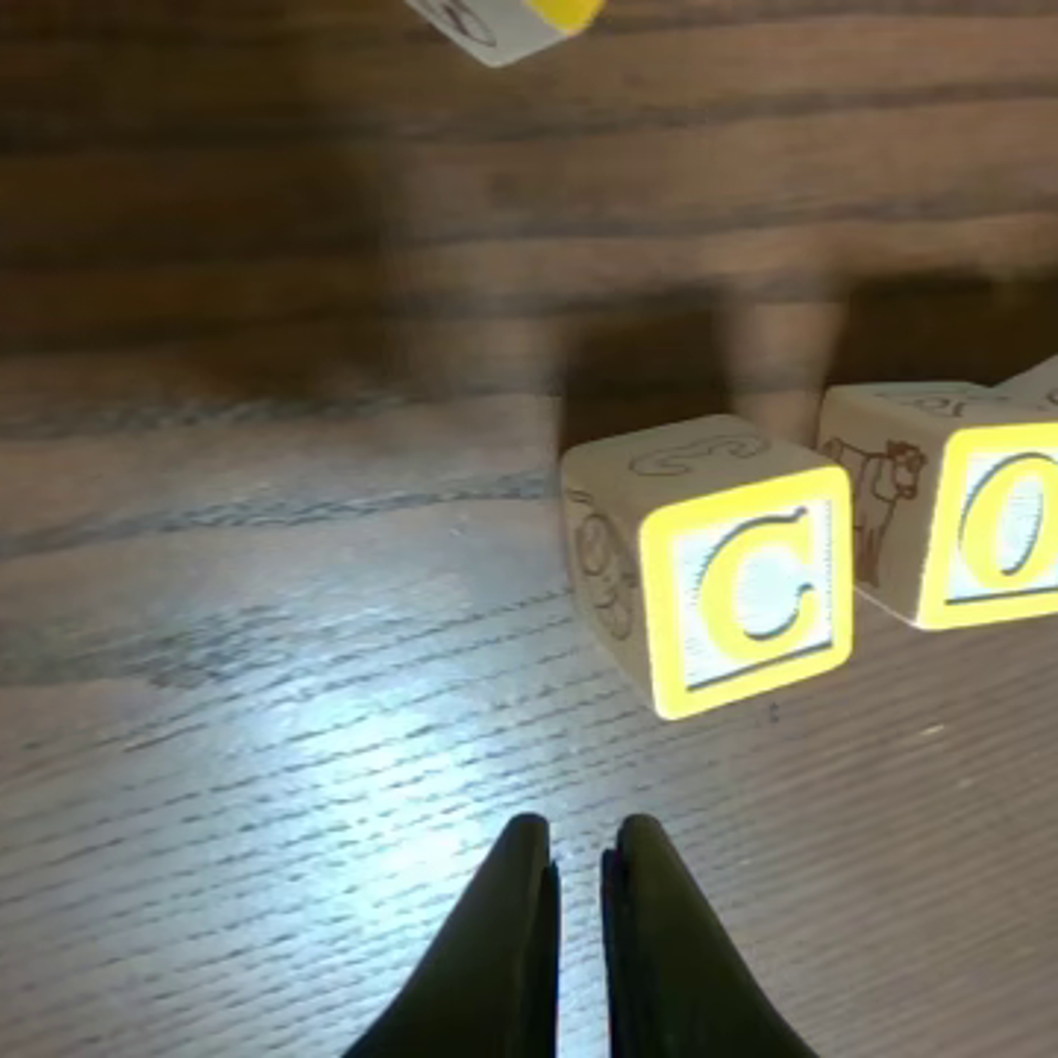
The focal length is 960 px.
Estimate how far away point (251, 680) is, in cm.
13.5
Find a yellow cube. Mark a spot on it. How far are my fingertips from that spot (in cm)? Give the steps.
Where the fingertips would meet: pixel (565, 868), depth ≈ 9.5 cm
Yellow cube: pixel (700, 501), depth ≈ 11.6 cm
Ahead = object depth - fingertip depth = 11.6 - 9.5 = 2.1 cm
Right of the fingertips ≈ 1.6 cm
Down from the fingertips ≈ -3.7 cm
Total distance = √(ahead² + right² + down²) = √(2.1² + 1.6² + (-3.7)²) = 4.5 cm
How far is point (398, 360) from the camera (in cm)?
12.8
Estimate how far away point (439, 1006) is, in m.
0.059
